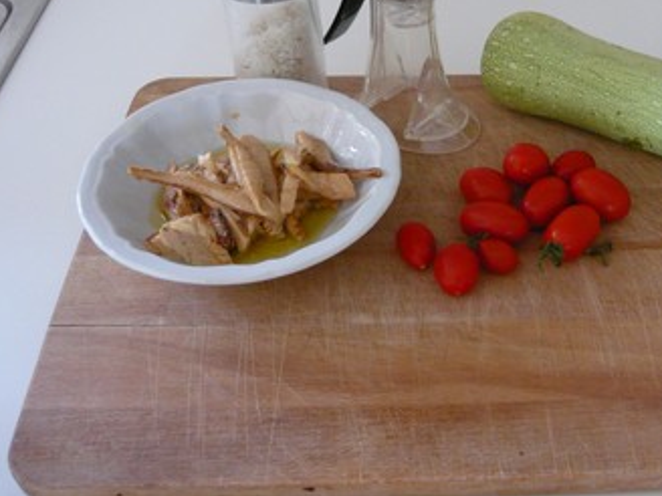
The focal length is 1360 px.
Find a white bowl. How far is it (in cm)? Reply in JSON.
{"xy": [198, 136], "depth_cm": 71.6}
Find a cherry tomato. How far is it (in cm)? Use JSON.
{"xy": [493, 220], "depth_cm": 67.0}
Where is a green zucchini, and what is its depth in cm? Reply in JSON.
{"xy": [646, 101], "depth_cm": 71.6}
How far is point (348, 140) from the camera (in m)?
0.708
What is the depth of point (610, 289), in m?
0.653
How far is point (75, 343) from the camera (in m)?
0.621
